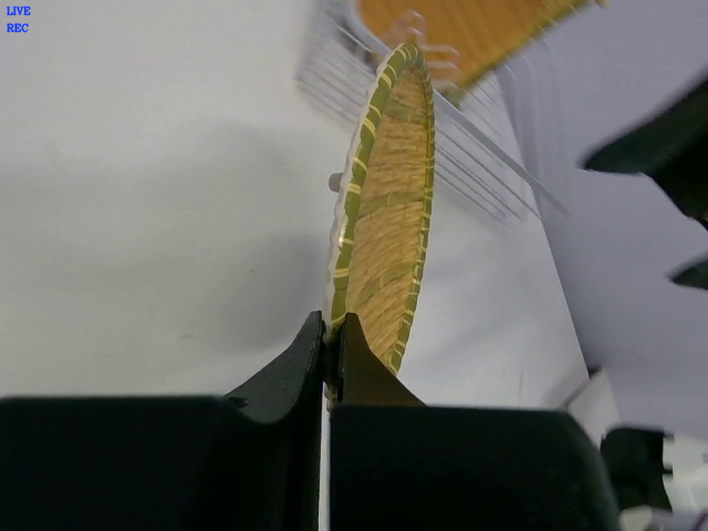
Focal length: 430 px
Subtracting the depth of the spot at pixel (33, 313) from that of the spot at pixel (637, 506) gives 8.8 inches.
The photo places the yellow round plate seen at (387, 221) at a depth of 9.3 inches.
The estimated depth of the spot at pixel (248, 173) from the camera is 15.0 inches.
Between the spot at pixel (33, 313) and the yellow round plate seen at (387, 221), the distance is 8.5 inches.
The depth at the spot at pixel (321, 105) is 18.3 inches.
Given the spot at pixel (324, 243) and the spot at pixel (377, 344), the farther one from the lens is the spot at pixel (324, 243).
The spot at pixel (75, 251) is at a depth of 10.9 inches.
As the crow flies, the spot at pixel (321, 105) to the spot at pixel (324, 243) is 6.2 inches.
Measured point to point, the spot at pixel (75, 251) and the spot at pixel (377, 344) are 8.0 inches apart.
